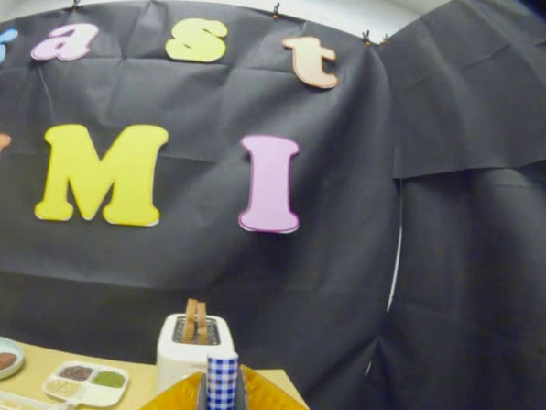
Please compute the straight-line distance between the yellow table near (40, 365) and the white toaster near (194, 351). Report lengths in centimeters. 41 centimeters
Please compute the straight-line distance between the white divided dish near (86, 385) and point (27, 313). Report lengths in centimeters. 34 centimeters
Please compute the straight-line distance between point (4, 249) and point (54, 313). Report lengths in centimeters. 25 centimeters
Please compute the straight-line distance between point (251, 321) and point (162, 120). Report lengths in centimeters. 65 centimeters
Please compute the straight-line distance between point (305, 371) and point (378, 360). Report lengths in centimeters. 24 centimeters
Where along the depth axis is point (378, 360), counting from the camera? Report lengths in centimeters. 75 centimeters
